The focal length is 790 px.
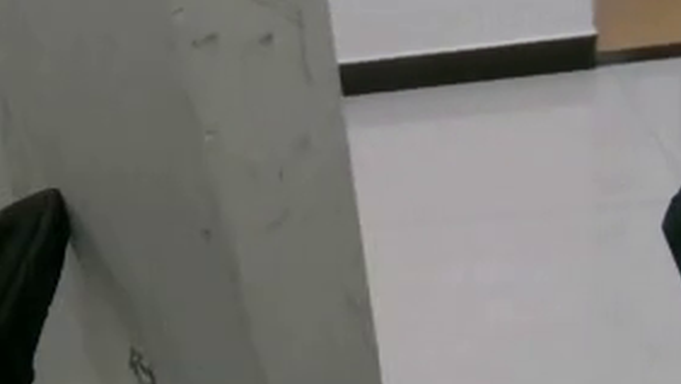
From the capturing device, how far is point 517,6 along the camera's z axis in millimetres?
1630

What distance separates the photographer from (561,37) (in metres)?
1.656

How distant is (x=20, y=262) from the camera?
103mm

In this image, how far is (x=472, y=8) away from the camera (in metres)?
1.629

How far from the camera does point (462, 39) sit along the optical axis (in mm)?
1650
